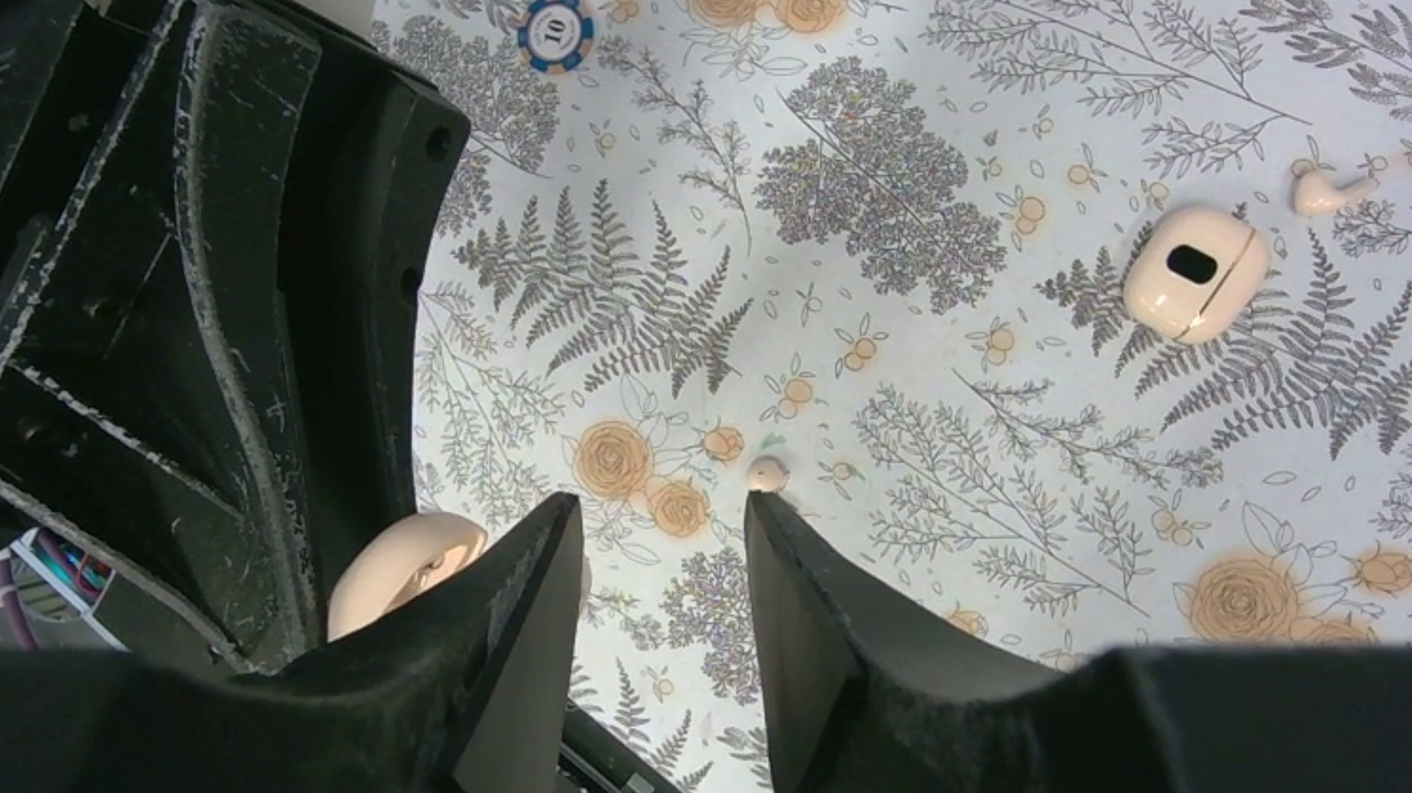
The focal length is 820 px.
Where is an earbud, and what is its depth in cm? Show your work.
Location: (1319, 198)
Edges: (1294, 190), (1358, 200)
Size in the image = √((1358 - 1294)² + (200 - 190)²) = 65 px
Real size ≈ 2.5 cm
Depth = focal length · real size / size in the image = 820 · 2.5 / 65 = 31.5 cm
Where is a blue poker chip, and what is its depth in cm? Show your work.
Location: (555, 23)
Edges: (517, 33), (593, 33)
Size in the image = 593 - 517 = 76 px
Real size ≈ 4.0 cm
Depth = focal length · real size / size in the image = 820 · 4.0 / 76 = 43.2 cm
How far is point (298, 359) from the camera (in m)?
0.177
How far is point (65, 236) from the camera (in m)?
0.138
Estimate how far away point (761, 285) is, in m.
0.396
